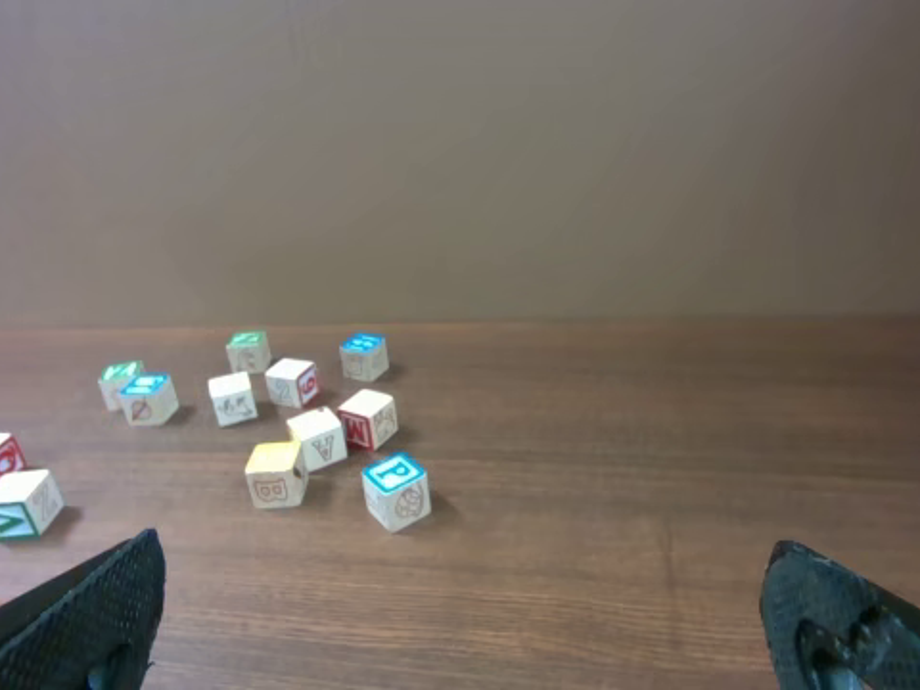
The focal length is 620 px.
Q: The top cube located at (365, 351) is where the pale wooden cube located at (20, 506) has to end up. Which way does it move, left or right?
A: right
Q: Which direction in the image, down or up, should the top cube located at (365, 351) be moved toward the pale wooden cube located at (20, 506)?
A: down
